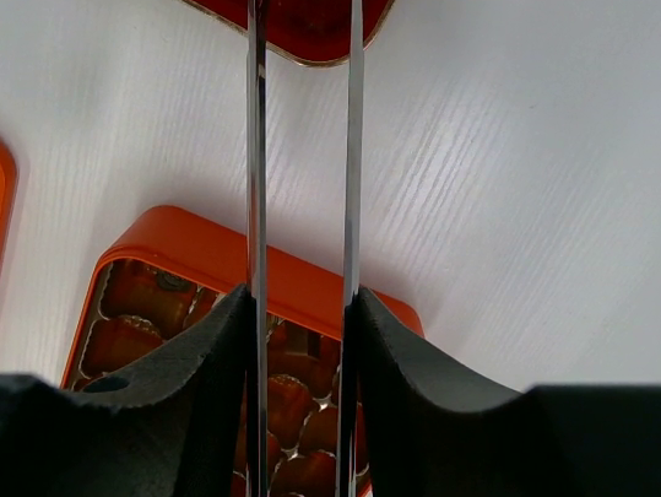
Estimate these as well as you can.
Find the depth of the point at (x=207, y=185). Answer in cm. 26.2 cm
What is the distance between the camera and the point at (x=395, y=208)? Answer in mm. 267 mm
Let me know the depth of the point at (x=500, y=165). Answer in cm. 25.6 cm
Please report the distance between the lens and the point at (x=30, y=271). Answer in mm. 286 mm
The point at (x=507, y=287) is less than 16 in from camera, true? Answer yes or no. yes
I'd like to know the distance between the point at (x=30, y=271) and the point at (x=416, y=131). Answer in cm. 24.4 cm
